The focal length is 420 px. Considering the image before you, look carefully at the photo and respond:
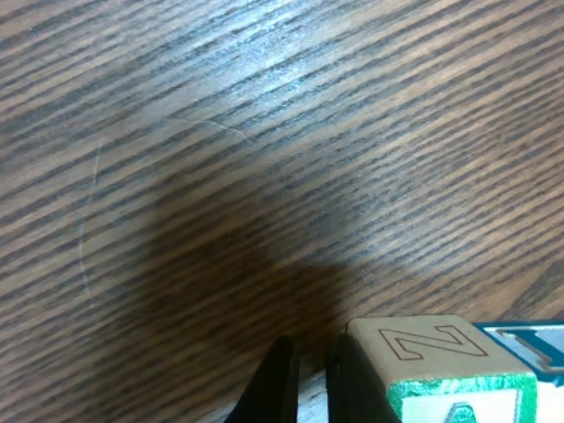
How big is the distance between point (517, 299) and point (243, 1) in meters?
0.10

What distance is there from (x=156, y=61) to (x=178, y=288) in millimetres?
50

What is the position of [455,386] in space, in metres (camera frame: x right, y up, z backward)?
(0.031, -0.032, -0.073)

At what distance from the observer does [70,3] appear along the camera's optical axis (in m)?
0.09

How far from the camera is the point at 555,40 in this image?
0.10m

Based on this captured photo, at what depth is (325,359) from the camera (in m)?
0.10

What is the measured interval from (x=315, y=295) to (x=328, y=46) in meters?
0.06

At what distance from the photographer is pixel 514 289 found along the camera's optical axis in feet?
0.34

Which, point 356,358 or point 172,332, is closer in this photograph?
point 356,358

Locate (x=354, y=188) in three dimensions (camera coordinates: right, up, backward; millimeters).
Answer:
(17, 5, -98)

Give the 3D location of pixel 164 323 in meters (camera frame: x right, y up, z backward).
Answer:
(-0.027, -0.026, -0.098)

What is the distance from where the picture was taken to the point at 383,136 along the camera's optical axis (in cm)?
9.7

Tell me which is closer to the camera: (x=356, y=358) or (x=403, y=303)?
(x=356, y=358)

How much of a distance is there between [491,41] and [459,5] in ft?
0.04

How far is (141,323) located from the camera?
98mm

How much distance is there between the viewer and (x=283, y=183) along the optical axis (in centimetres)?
9.6

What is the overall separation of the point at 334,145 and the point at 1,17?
0.244 feet

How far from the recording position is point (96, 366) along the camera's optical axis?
9.8 centimetres

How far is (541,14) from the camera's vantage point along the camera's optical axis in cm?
9.6

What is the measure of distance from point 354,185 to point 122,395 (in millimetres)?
74
